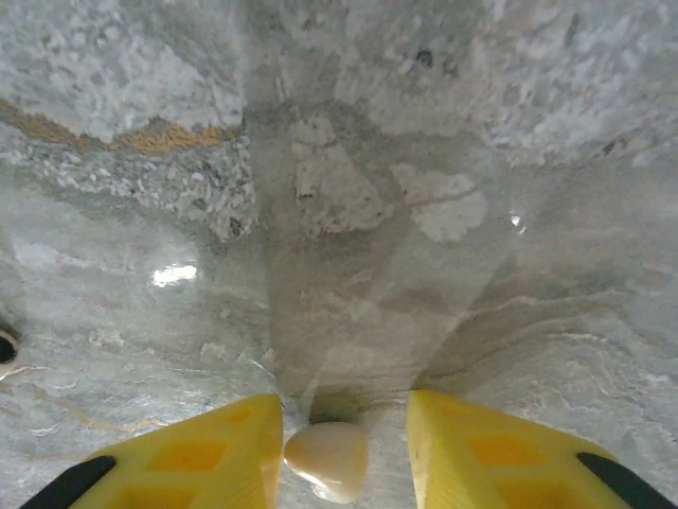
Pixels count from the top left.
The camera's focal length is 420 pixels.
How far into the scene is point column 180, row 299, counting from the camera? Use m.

0.079

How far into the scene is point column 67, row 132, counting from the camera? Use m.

0.062

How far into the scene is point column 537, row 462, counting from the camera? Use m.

0.062

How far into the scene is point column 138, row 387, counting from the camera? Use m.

0.094

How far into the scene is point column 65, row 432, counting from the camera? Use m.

0.104

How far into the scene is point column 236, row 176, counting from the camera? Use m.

0.065

